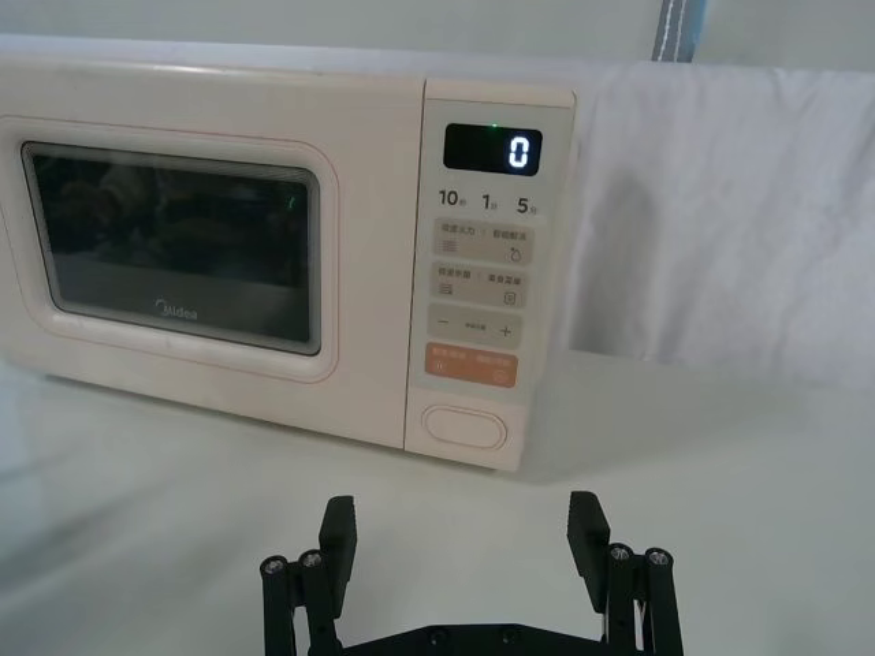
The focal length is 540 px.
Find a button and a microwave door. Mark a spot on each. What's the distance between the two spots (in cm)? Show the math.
Button: pixel (464, 427), depth: about 36.1 cm
Microwave door: pixel (204, 110), depth: about 32.4 cm
Offset in the image plane: about 25.4 cm
Depth offset = 36.1 - 32.4 = 3.7 cm
Total distance = sqrt(offset in the image plane^2 + depth offset^2) = sqrt(25.4^2 + 3.7^2) = 25.7 cm
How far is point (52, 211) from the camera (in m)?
0.384
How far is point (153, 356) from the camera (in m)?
0.406
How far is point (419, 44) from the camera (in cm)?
70.0
